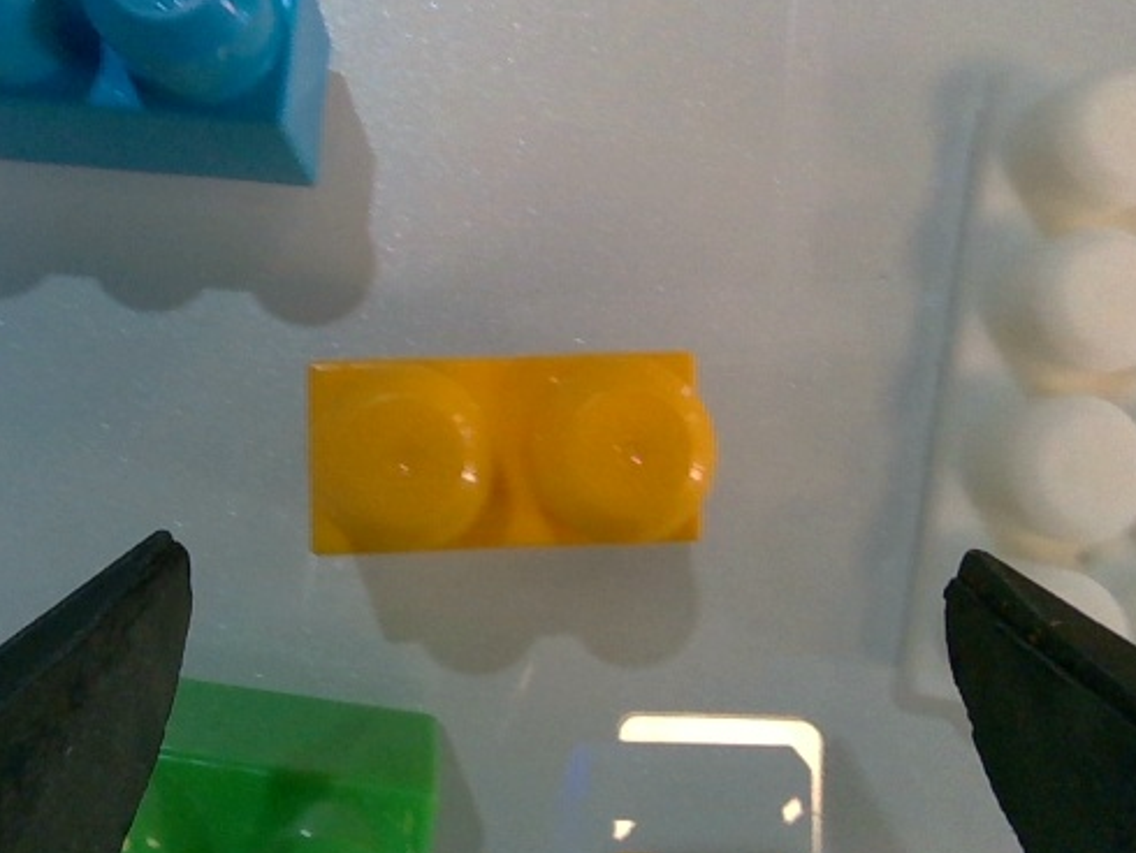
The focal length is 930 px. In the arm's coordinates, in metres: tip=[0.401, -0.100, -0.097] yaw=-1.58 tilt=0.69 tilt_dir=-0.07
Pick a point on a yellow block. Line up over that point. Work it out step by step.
Yellow block: at (508, 453)
Where the gripper would land: (517, 560)
Error right in the image ~ -0.002 m
Error up in the image ~ 0.016 m
Image right, in the arm's axes = (cos(yaw), sin(yaw)) = (cos(-1.58), sin(-1.58)) = (-0.009, -1.000)
Image up, in the arm's axes = (-sin(yaw), cos(yaw)) = (1.000, -0.009)
Move = error right * image right + error up * image up = -0.002 * (-0.009, -1.000) + 0.016 * (1.000, -0.009) = (0.016, 0.002) m
New position = tip + move = (0.401, -0.100) + (0.016, 0.002) = (0.417, -0.098) m
Length of the move = sqrt(0.016**2 + 0.002**2) = 0.016 m
Lined up already (within 0.02 m)? 0.016 < 0.02, so yes
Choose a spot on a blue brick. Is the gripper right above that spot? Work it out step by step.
Blue brick: at (28, 17)
Where the gripper would land: (517, 560)
Error right in the image ~ -0.076 m
Error up in the image ~ 0.078 m
Image right, in the arm's axes = (cos(yaw), sin(yaw)) = (cos(-1.58), sin(-1.58)) = (-0.009, -1.000)
Image up, in the arm's axes = (-sin(yaw), cos(yaw)) = (1.000, -0.009)
Move = error right * image right + error up * image up = -0.076 * (-0.009, -1.000) + 0.078 * (1.000, -0.009) = (0.079, 0.075) m
New position = tip + move = (0.401, -0.100) + (0.079, 0.075) = (0.480, -0.025) m
Length of the move = sqrt(0.079**2 + 0.075**2) = 0.109 m
Lined up (within 0.02 m)? 0.109 >= 0.02, so no
